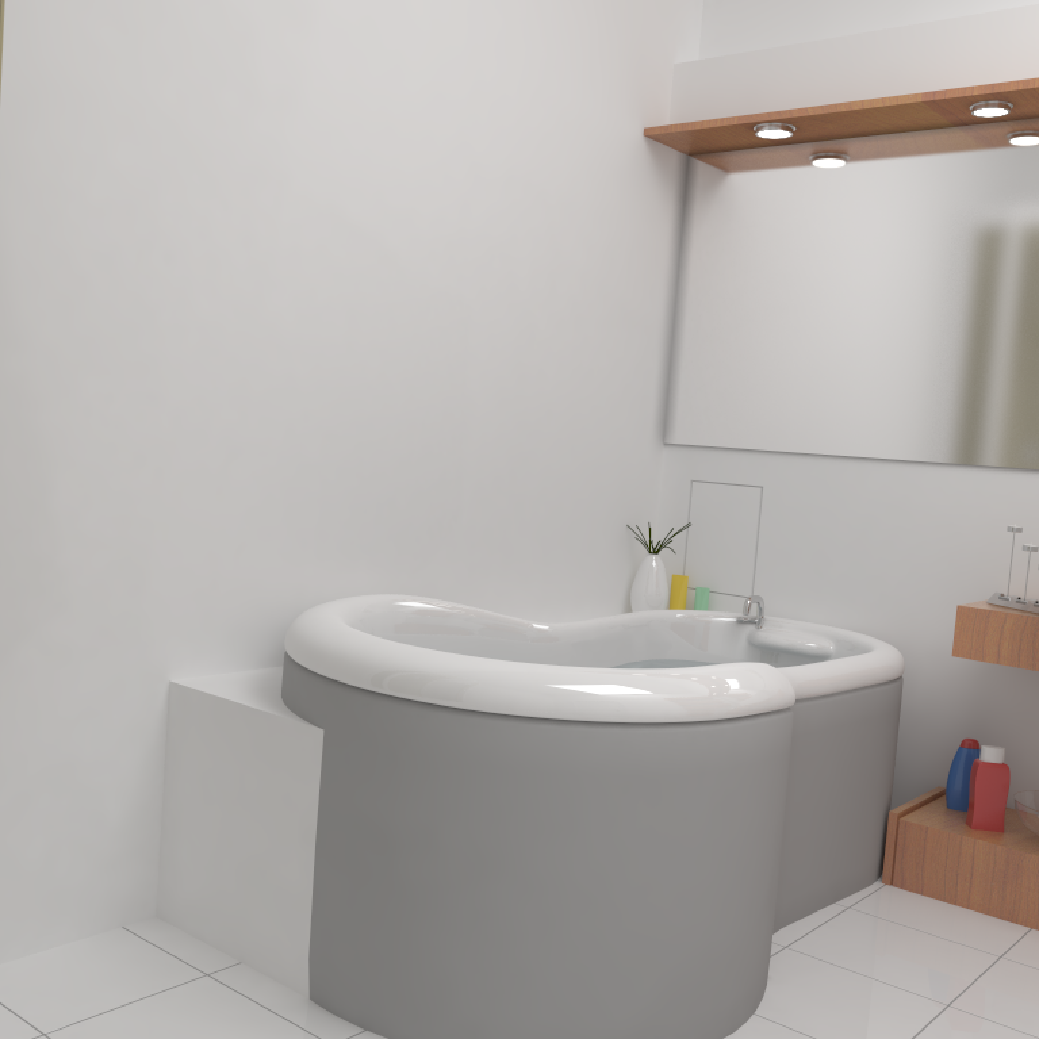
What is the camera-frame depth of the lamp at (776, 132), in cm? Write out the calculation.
Edges: (753, 131), (794, 131)
Real size parallel to the image plane ≈ 11.2 cm
Size in pixels = 794 - 753 = 41 px
Focal length ≈ 1200 px
Distance from the camera = focal length * real size / size in pixels = 1200 * 11.2 / 41 = 327.8 cm
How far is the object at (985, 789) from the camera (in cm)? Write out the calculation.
Edges: (993, 746), (984, 830)
Real size parallel to the image plane ≈ 20.3 cm
Size in pixels = sqrt((993 - 984)^2 + (830 - 746)^2) = 84 px
Distance from the camera = focal length * real size / size in pixels = 1200 * 20.3 / 84 = 290.0 cm
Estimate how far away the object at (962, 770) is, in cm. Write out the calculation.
Edges: (969, 738), (953, 810)
Real size parallel to the image plane ≈ 18.7 cm
Size in pixels = sqrt((969 - 953)^2 + (810 - 738)^2) = 74 px
Distance from the camera = focal length * real size / size in pixels = 1200 * 18.7 / 74 = 303.2 cm
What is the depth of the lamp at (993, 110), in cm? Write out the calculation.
Edges: (970, 110), (1012, 107)
Real size parallel to the image plane ≈ 10.3 cm
Size in pixels = sqrt((1012 - 970)^2 + (110 - 107)^2) = 42 px
Distance from the camera = focal length * real size / size in pixels = 1200 * 10.3 / 42 = 294.3 cm
